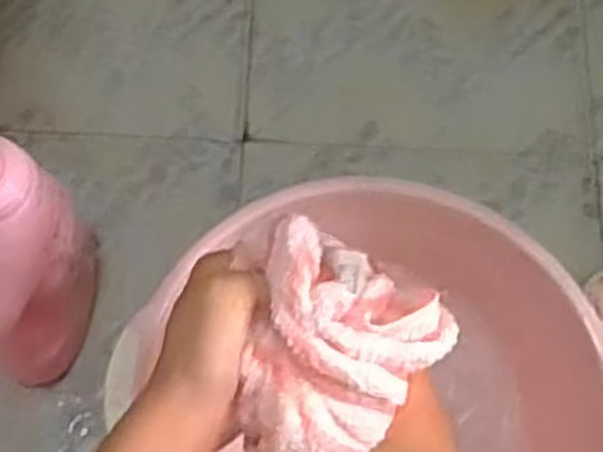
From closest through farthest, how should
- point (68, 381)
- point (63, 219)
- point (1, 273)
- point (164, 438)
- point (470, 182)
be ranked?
point (164, 438) < point (1, 273) < point (63, 219) < point (68, 381) < point (470, 182)

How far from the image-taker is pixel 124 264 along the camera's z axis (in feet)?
2.406

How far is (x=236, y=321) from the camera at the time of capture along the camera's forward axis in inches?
16.07

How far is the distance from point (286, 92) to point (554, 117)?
0.237 meters

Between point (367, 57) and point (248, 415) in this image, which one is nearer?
point (248, 415)

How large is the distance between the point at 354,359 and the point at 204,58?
473 mm

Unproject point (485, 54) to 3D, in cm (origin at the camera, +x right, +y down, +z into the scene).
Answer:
(16.5, -15.5, 83.3)

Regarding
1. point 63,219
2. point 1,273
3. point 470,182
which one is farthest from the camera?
point 470,182

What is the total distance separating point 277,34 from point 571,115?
0.887 ft

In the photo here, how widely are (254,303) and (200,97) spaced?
42.2 cm

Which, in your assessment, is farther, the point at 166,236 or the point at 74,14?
the point at 74,14

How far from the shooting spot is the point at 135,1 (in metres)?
0.837

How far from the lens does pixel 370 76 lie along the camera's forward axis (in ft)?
2.675

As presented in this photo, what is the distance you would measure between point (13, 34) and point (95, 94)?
99 mm

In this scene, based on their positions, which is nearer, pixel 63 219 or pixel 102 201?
pixel 63 219

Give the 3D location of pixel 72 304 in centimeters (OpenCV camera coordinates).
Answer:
(-17.0, 5.8, 66.5)

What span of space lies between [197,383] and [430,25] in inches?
20.98

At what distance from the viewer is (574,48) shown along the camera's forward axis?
84.1 centimetres

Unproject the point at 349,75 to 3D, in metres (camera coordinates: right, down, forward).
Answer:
(0.043, -0.135, 0.815)

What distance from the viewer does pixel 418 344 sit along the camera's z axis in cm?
42.4

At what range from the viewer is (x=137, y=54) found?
2.671 feet

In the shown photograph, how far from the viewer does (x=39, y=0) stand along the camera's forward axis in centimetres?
82.9

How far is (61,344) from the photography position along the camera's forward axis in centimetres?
67.1
